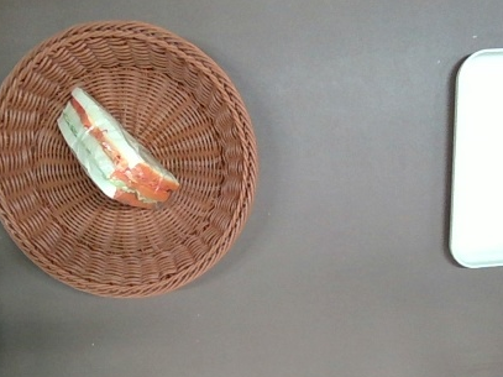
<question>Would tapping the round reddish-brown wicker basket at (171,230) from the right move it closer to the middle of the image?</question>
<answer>no</answer>
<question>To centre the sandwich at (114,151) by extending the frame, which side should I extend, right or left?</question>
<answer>left</answer>
